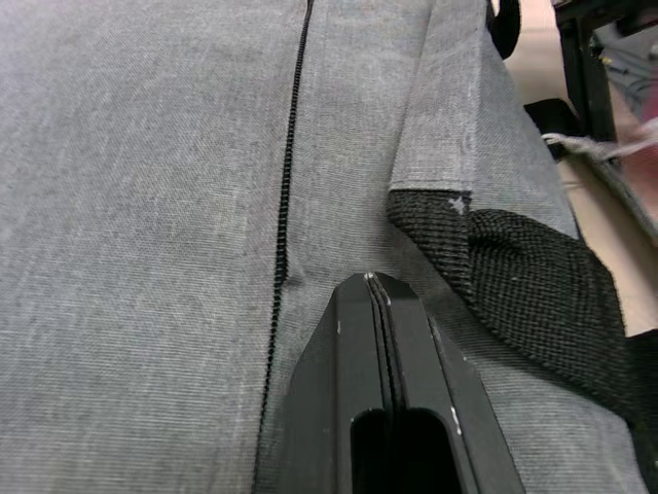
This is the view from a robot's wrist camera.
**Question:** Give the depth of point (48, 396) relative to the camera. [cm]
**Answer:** approx. 7.8 centimeters

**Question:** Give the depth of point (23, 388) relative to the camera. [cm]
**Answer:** approx. 7.8 centimeters

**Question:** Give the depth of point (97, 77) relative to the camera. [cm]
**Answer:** approx. 12.8 centimeters

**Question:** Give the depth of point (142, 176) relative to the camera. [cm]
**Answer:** approx. 10.7 centimeters

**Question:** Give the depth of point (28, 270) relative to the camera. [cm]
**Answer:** approx. 9.1 centimeters

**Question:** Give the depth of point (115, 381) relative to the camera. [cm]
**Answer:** approx. 8.0 centimeters

